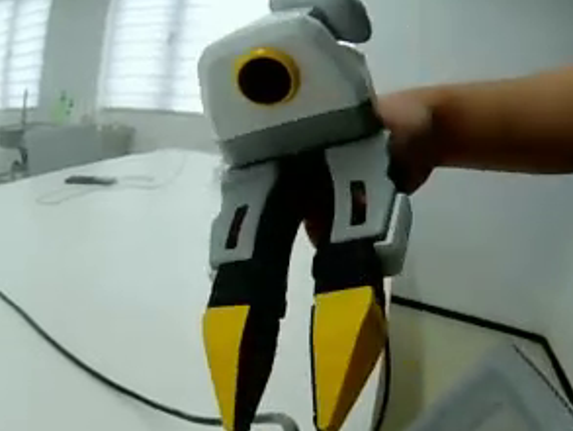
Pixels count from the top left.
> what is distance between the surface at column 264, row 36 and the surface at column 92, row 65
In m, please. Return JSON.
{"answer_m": 3.24}
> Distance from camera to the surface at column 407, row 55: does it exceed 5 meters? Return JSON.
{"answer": false}
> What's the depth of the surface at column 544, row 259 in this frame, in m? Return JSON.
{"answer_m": 2.22}
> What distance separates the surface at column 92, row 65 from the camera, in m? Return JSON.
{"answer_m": 2.83}
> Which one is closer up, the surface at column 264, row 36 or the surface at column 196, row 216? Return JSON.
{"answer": "surface at column 264, row 36"}
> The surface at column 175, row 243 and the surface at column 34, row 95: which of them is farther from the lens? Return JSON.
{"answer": "surface at column 34, row 95"}
